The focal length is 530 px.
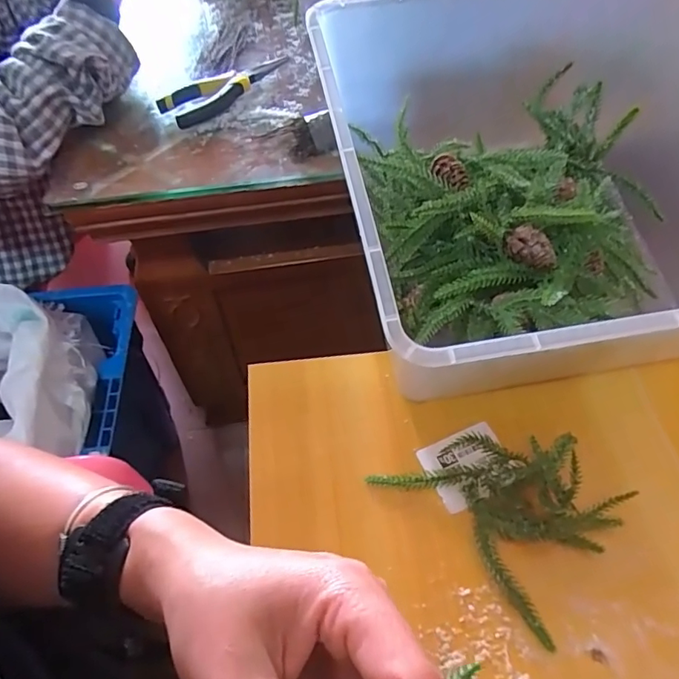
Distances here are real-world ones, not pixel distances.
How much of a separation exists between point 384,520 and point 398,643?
0.206m

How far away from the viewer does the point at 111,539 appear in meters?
0.224

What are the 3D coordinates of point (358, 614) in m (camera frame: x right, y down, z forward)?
(0.005, 0.082, 0.158)

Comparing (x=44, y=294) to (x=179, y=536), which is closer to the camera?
(x=179, y=536)

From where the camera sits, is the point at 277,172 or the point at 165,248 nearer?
the point at 277,172

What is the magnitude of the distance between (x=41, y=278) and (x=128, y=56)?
35.0cm

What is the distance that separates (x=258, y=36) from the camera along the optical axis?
2.229ft

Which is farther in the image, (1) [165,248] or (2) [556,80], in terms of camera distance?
(1) [165,248]

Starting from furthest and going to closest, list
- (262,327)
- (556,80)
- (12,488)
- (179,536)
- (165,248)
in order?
1. (262,327)
2. (165,248)
3. (556,80)
4. (12,488)
5. (179,536)

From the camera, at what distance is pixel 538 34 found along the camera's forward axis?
1.443 feet

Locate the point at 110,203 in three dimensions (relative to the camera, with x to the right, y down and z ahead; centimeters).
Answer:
(-21.5, -12.8, 49.3)

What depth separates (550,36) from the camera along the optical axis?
1.453 ft

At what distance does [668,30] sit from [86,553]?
558 millimetres

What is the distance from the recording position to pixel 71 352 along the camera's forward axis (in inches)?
24.22

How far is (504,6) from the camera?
0.415 m

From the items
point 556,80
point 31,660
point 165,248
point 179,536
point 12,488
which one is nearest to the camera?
point 179,536

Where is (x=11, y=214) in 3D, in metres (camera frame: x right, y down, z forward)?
(-0.454, -0.172, 0.721)

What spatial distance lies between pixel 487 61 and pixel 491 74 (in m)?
0.014

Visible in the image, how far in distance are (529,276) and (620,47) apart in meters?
0.260

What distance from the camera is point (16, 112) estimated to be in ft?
1.667

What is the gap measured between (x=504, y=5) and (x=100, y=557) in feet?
1.524

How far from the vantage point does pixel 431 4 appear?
40.3 centimetres

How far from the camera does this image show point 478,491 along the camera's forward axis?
1.161 feet
